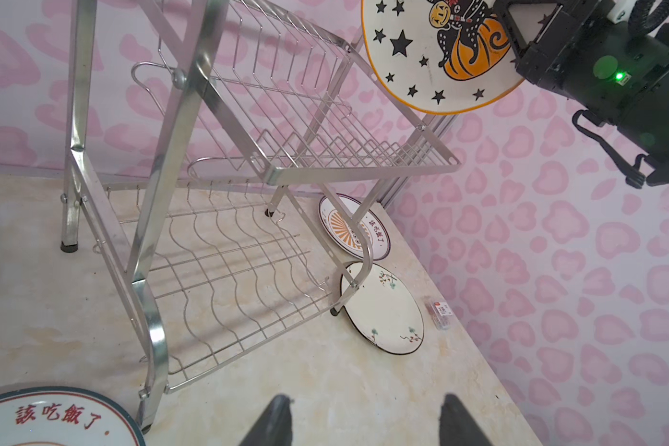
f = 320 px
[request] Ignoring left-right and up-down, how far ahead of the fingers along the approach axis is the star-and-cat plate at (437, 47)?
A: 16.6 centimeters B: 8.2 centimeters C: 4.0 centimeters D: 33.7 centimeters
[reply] D
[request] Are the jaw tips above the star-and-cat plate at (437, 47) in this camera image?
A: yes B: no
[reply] B
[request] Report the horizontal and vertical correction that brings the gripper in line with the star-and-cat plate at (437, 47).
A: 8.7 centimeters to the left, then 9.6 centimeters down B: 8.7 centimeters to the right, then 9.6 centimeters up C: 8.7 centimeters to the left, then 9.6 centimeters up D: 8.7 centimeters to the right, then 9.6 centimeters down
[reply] B
